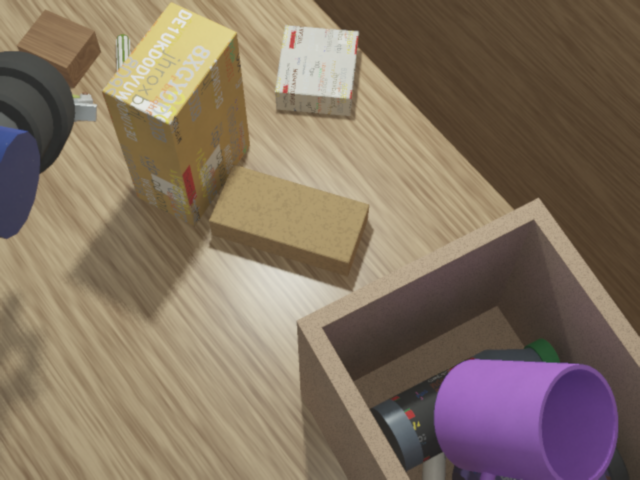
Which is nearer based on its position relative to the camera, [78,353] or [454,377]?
[454,377]

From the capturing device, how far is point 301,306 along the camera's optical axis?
882 millimetres

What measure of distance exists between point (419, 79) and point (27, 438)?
1.07 meters

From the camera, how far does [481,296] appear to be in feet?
2.72

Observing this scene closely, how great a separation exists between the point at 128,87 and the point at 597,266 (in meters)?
1.01

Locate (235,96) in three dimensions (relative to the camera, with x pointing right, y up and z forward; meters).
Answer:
(-0.072, 0.122, 0.859)

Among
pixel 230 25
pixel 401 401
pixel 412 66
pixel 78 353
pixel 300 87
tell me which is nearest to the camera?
pixel 401 401

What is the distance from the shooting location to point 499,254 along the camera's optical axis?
75.9 cm

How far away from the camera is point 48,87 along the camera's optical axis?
0.65 meters

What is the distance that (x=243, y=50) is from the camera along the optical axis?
1.00 meters

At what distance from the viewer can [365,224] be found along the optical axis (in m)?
0.91

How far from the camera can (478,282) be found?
2.599 feet

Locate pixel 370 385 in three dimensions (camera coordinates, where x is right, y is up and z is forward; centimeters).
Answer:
(4.2, -12.2, 84.8)

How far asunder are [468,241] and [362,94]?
11.85 inches

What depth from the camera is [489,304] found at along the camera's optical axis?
86.3cm

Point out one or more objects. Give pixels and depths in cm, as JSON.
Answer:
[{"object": "box", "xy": [289, 220], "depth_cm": 88.5}]

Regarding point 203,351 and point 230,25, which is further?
point 230,25

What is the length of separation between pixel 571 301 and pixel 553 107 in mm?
743
